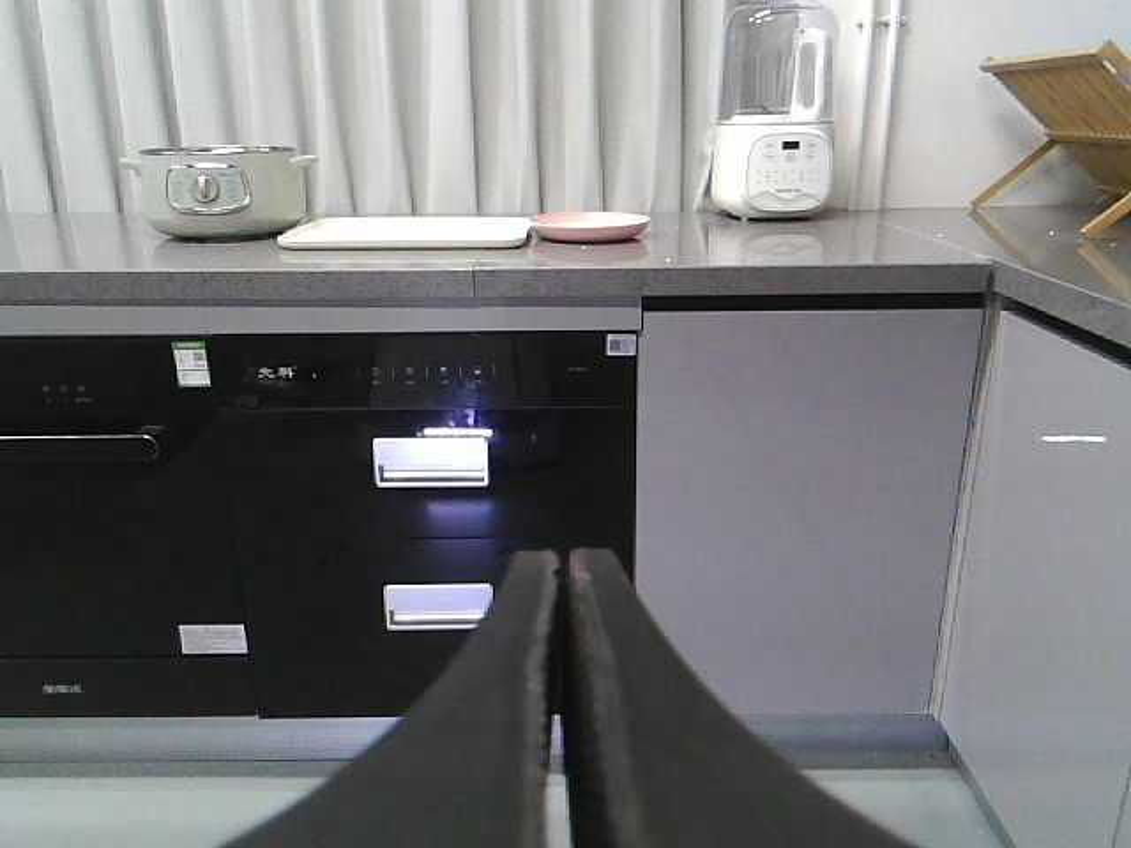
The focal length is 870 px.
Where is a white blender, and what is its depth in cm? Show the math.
Location: (771, 172)
Edges: (720, 107), (832, 111)
Size in pixels = sqrt((832 - 720)**2 + (111 - 107)**2) = 112 px
True size ~ 21.7 cm
Depth = focal length * true size / size in pixels = 870 * 21.7 / 112 = 168.6 cm
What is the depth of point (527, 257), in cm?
124.1
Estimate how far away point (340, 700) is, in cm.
139.9
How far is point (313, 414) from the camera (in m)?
1.241
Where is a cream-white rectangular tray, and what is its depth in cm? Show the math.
Location: (394, 230)
Edges: (285, 232), (527, 232)
Size in pixels = 527 - 285 = 242 px
True size ~ 38.2 cm
Depth = focal length * true size / size in pixels = 870 * 38.2 / 242 = 137.3 cm
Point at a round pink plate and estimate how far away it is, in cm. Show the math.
Location: (591, 228)
Edges: (532, 227), (645, 227)
Size in pixels = 645 - 532 = 113 px
True size ~ 17.7 cm
Depth = focal length * true size / size in pixels = 870 * 17.7 / 113 = 136.3 cm
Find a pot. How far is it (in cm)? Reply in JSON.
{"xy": [218, 189], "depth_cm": 134.0}
